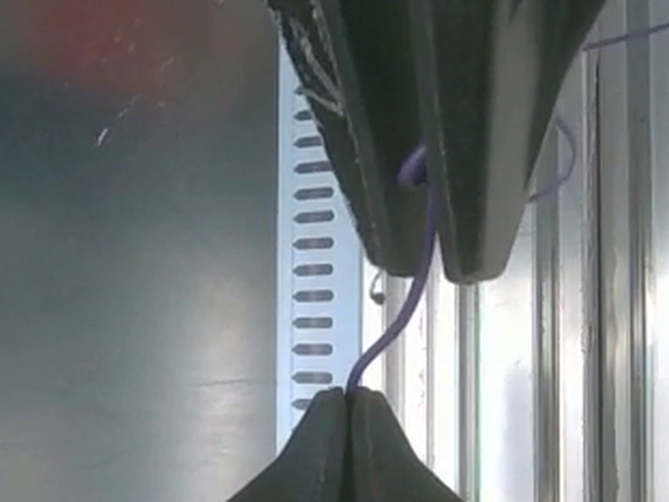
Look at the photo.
Input: Can you measure point (x=470, y=436) to point (x=479, y=185)? Use cm. Format: JSON
Output: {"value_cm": 22.4}
Input: Let me know the depth of point (x=511, y=202). Use cm. Format: JSON
Output: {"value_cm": 10.9}
Input: Out of point (x=232, y=155) and point (x=479, y=185), which is closer in? Format: JSON
Output: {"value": "point (x=479, y=185)"}
Input: Find the depth of point (x=560, y=13). Use cm. Format: JSON
Output: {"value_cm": 9.7}
Input: Estimate depth: point (x=249, y=271). Use cm. Format: JSON
Output: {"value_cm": 35.7}
Input: camera to point (x=470, y=436) longer than camera to point (x=534, y=74)? Format: JSON
Output: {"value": true}
